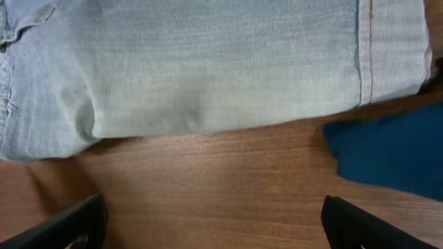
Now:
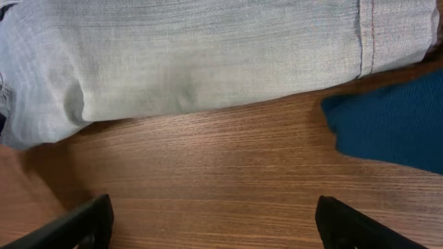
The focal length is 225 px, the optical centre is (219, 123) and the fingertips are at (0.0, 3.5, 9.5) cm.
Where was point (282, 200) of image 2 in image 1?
[285, 221]
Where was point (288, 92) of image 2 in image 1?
[291, 117]
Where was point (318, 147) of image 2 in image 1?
[319, 170]
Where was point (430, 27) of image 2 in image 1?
[424, 64]
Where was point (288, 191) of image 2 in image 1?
[291, 213]
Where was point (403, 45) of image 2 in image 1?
[400, 79]
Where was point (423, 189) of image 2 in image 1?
[424, 214]
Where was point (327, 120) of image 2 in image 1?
[328, 145]
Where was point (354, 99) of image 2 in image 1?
[355, 126]
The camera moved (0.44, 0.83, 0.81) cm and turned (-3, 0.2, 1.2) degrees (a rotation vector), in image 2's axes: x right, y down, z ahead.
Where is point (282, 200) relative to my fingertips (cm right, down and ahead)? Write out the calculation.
In image 1: (285, 221)
Lens distortion: small
Corrected for the turn = (285, 221) rotated by (3, -0.2, -1.2) degrees = (285, 206)
Shift in y = 206 - 200 = 6 px, too small to triangulate
Depth by eye: about 18.9 cm
Right of the camera = (x - centre x) * depth / focal length = (282 - 219) * 18.9 / 225 = 5.3 cm
Down from the camera = (y - centre y) * depth / focal length = (200 - 123) * 18.9 / 225 = 6.5 cm
From the fingertips = (right, down, depth) - fingertips = (5.3, 6.5, 18.9) - (0.0, 3.5, 9.5) = (5.3, 3.0, 9.4) cm
Between the fingers? no
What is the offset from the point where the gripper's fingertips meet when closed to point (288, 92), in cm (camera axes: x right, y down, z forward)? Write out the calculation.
In image 1: (291, 117)
Lens distortion: small
Corrected for the turn = (291, 117) rotated by (3, -0.2, -1.2) degrees = (290, 104)
Shift in y = 104 - 92 = 12 px
Pixels from centre = 104 - 123 = -19 px
Depth = (focal length * move down - pixels from centre * move ahead) / shift = (225 * 0.83 - (-19) * 0.81) / 12 = (186.75 - (-15.39)) / 12 = 202.14 / 12 = 16.8 cm
Right of the camera = (x - centre x) * depth / focal length = (288 - 219) * 16.8 / 225 = 5.2 cm
Down from the camera = (y - centre y) * depth / focal length = (92 - 123) * 16.8 / 225 = -2.3 cm
From the fingertips = (right, down, depth) - fingertips = (5.2, -2.3, 16.8) - (0.0, 3.5, 9.5) = (5.2, -5.8, 7.3) cm
Between the fingers? no
